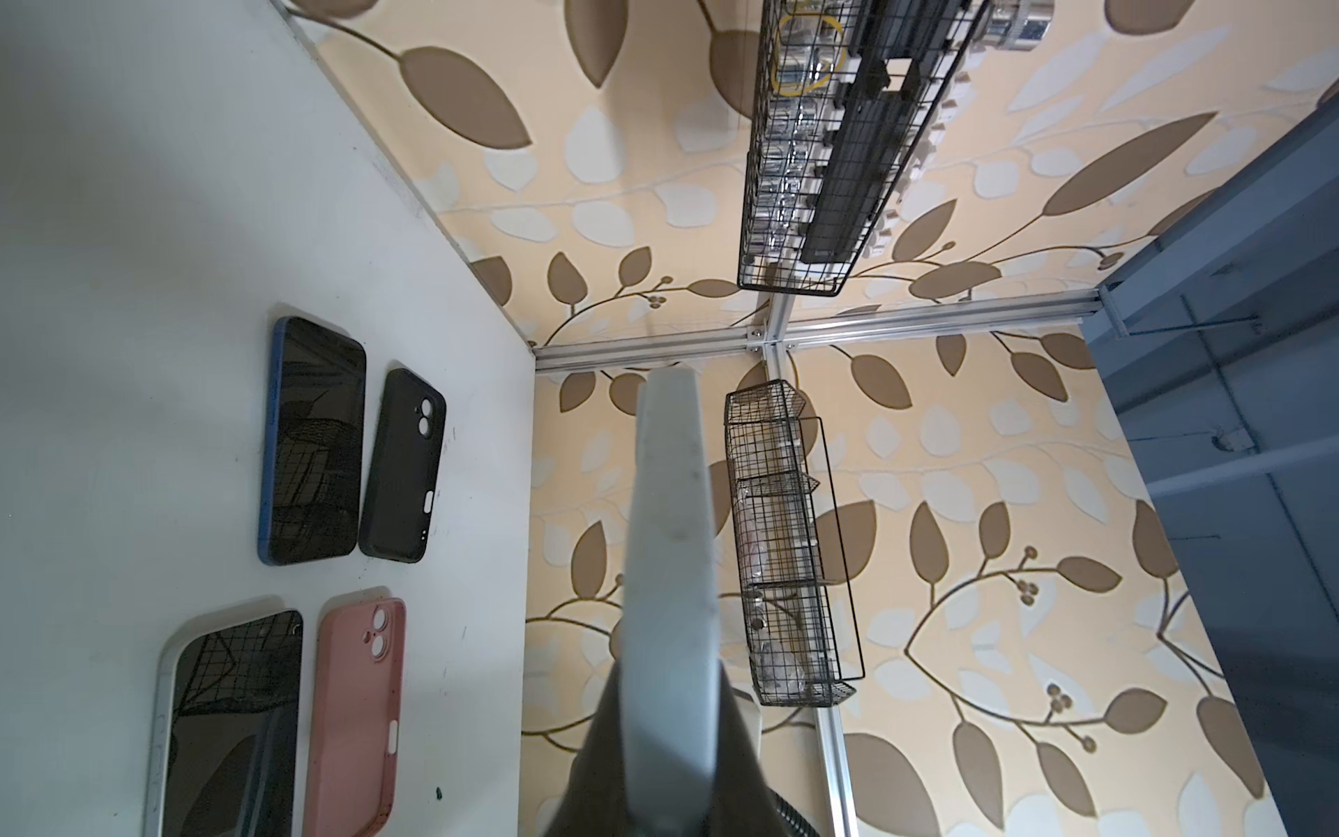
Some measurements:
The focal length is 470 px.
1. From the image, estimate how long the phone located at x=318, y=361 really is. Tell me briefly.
Approximately 147 millimeters.
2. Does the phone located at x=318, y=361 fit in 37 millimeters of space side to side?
No.
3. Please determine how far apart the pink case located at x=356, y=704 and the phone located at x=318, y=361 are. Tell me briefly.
Estimated: 227 millimeters.
